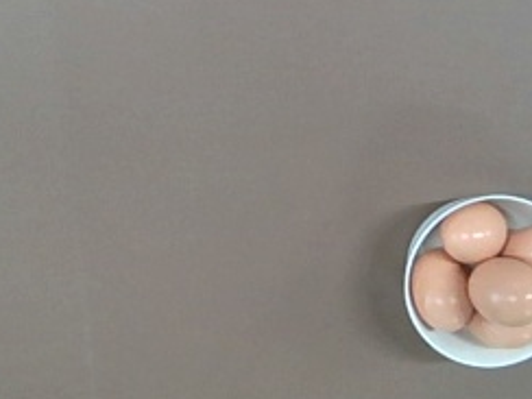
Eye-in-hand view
(1) Teleop here, how wide is the tan egg @ (x=434, y=277) so I can set the jaws (metres)?
Solution: 0.036
(2) What does the tan egg @ (x=434, y=277) measure lengthwise (metres)?
Solution: 0.051
(3) Could you estimate how far the bowl is from the camera (metres)?
Solution: 0.574
